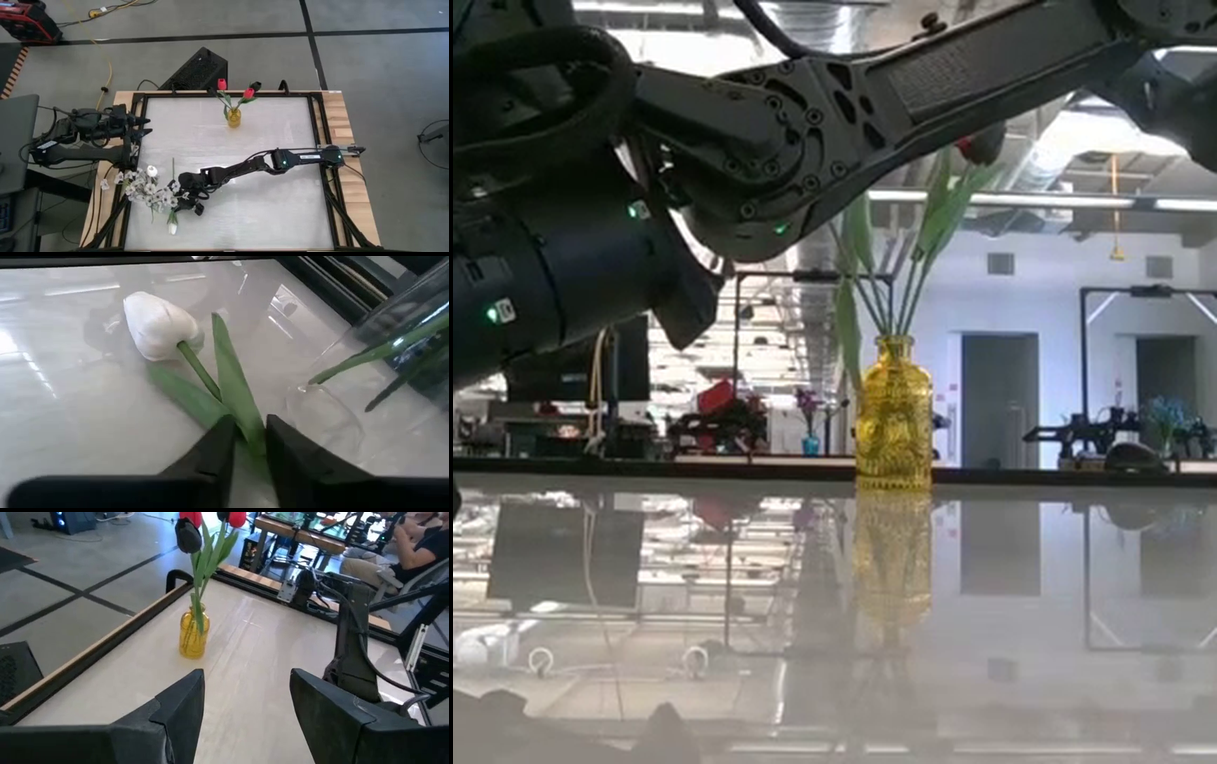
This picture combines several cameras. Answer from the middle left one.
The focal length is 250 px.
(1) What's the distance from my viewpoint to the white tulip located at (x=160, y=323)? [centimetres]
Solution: 11.2
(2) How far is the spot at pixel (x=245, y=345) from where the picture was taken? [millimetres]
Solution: 166
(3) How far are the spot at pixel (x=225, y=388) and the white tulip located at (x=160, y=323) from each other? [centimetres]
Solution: 4.3
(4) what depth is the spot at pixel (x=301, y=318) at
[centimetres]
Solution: 21.7
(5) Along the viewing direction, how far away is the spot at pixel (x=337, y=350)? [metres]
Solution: 0.202
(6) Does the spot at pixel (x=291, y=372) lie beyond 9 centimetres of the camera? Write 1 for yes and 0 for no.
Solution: 1
